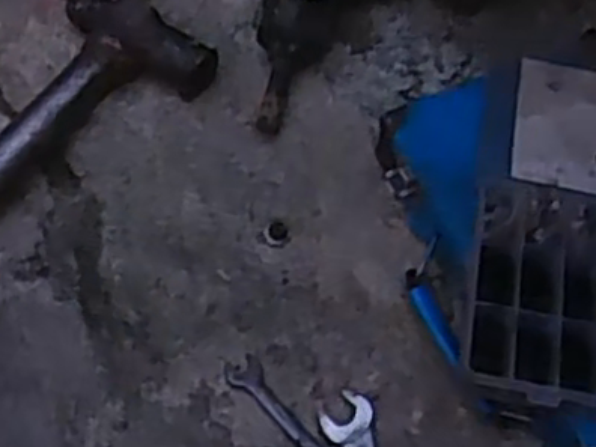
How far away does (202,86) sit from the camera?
74.6 cm

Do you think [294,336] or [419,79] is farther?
[419,79]

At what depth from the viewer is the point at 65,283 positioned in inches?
27.95

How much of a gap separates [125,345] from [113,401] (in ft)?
0.13

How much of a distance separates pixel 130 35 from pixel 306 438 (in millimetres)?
308

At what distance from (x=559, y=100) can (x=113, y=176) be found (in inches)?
12.64

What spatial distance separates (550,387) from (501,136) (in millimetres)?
203

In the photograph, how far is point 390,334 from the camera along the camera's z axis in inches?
26.96

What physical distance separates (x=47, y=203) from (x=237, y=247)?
151 millimetres

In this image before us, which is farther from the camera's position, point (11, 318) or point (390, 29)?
point (390, 29)

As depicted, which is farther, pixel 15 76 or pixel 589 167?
pixel 15 76

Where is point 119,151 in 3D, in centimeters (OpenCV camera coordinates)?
(-13.1, -5.3, 73.2)

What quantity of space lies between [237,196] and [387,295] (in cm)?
12.5

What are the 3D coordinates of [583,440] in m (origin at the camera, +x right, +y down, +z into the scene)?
(0.160, 0.122, 0.584)

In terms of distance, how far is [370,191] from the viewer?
72.3cm

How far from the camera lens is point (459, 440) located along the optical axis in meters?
0.65

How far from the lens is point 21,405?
26.13 inches

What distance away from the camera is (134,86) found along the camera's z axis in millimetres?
748

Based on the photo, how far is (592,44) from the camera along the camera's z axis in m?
0.79

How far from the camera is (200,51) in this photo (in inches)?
28.24

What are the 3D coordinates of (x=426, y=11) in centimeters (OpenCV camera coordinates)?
(10.2, -16.9, 80.7)
